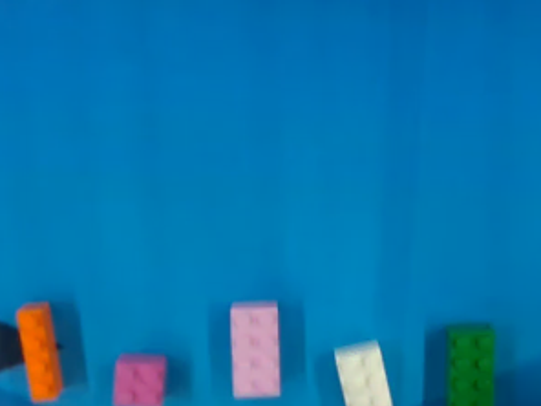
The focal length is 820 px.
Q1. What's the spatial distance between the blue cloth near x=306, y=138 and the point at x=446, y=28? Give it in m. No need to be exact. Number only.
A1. 0.06

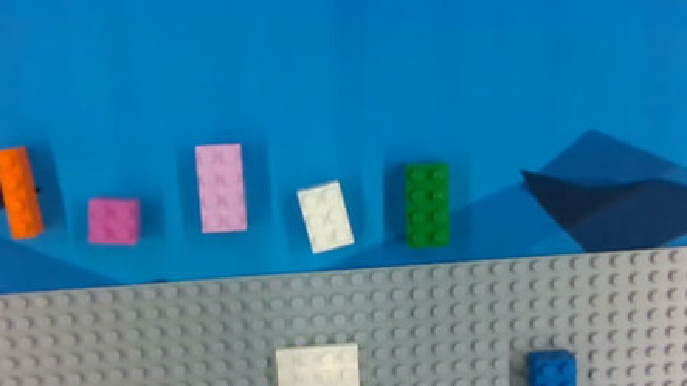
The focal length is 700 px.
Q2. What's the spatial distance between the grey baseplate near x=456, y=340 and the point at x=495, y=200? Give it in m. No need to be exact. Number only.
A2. 0.06

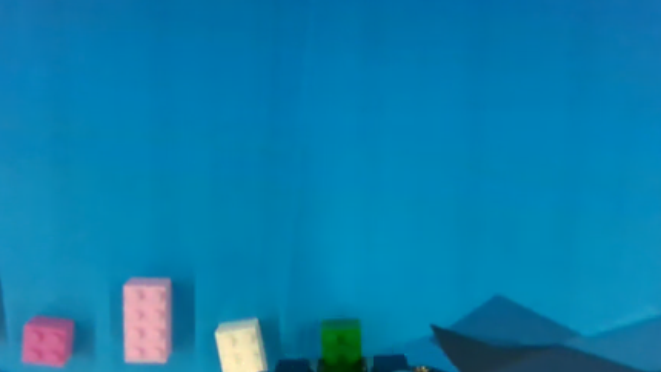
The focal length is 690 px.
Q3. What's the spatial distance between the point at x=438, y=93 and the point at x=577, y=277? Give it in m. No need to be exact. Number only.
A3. 0.09

